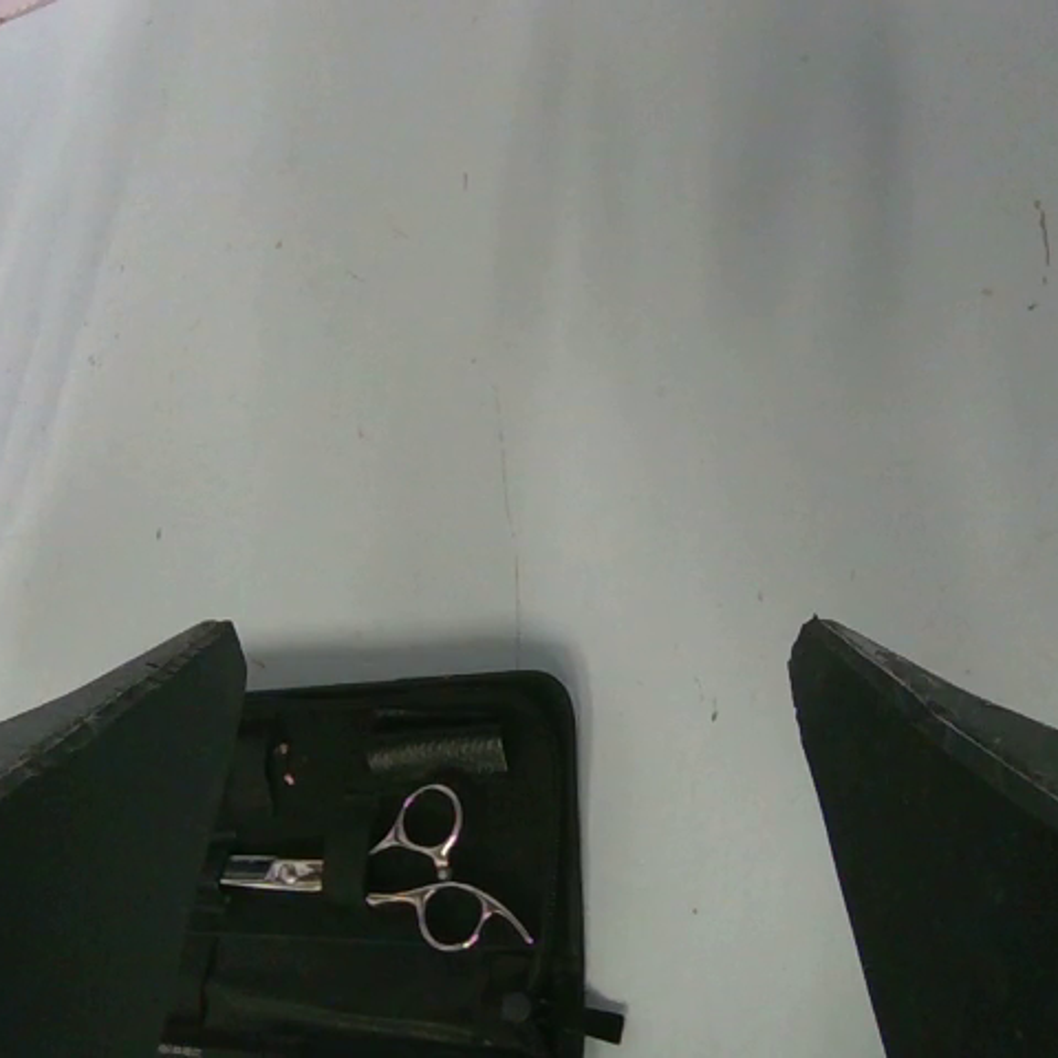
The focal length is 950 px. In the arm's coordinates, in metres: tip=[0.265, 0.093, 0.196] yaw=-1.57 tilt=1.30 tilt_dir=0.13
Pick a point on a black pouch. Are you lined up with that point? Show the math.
Black pouch: at (314, 970)
Going straight down, the gripper lands at: (762, 780)
Offset right in the image ≈ -0.161 m
Offset up in the image ≈ -0.059 m
Image right, in the arm's axes = (cos(yaw), sin(yaw)) = (cos(-1.57), sin(-1.57)) = (0.001, -1.000)
Image up, in the arm's axes = (-sin(yaw), cos(yaw)) = (1.000, 0.001)
Move = offset right * image right + offset up * image up = -0.161 * (0.001, -1.000) + (-0.059) * (1.000, 0.001) = (-0.059, 0.161) m
New position = tip + move = (0.265, 0.093) + (-0.059, 0.161) = (0.206, 0.254) m
Distance to move = sqrt((-0.059)^2 + 0.161^2) = 0.171 m
Lined up (within 0.02 m)? 0.171 >= 0.02, so no
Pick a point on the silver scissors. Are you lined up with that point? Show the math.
Silver scissors: at (254, 871)
Going straight down, the gripper lands at: (762, 780)
Offset right in the image ≈ -0.189 m
Offset up in the image ≈ -0.025 m
Image right, in the arm's axes = (cos(yaw), sin(yaw)) = (cos(-1.57), sin(-1.57)) = (0.001, -1.000)
Image up, in the arm's axes = (-sin(yaw), cos(yaw)) = (1.000, 0.001)
Move = offset right * image right + offset up * image up = -0.189 * (0.001, -1.000) + (-0.025) * (1.000, 0.001) = (-0.025, 0.189) m
New position = tip + move = (0.265, 0.093) + (-0.025, 0.189) = (0.240, 0.282) m
Distance to move = sqrt((-0.025)^2 + 0.189^2) = 0.191 m
Lined up (within 0.02 m)? 0.191 >= 0.02, so no
